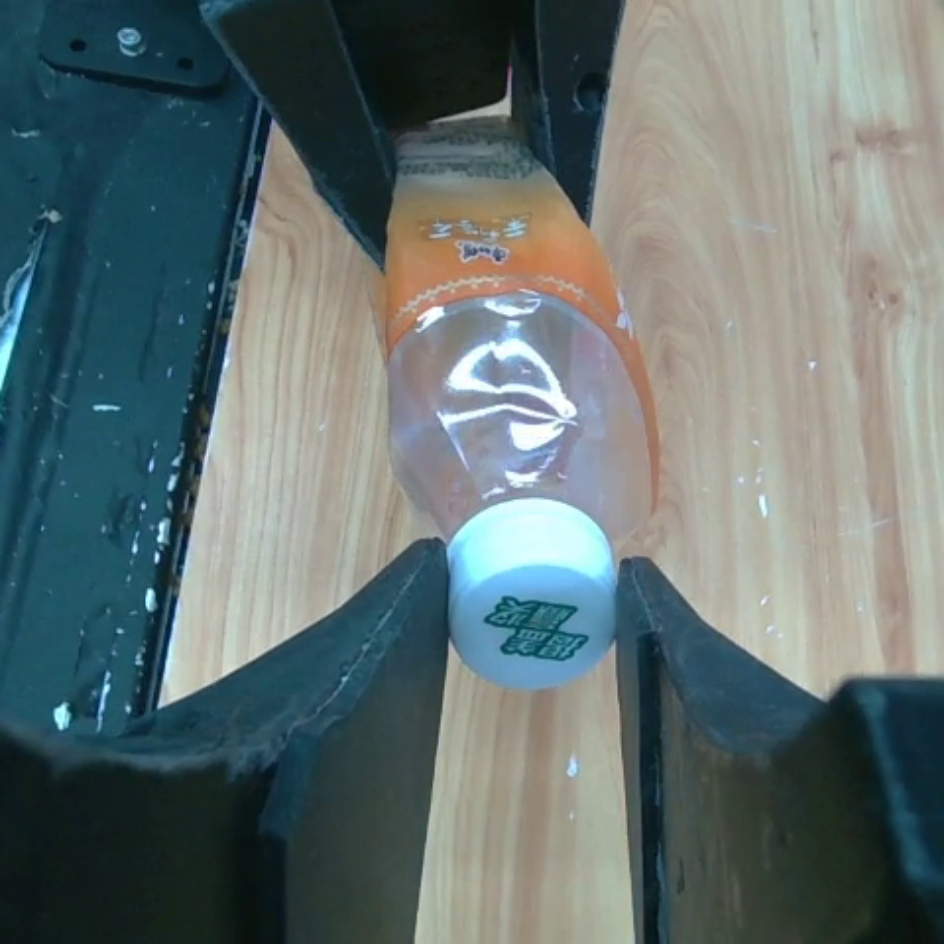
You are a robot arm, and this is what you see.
Figure out the distance from the fingertips to the bottle at (524, 451).
~2.2 cm
What's the range from the camera to the white cap at (530, 559)?
~13.7 cm
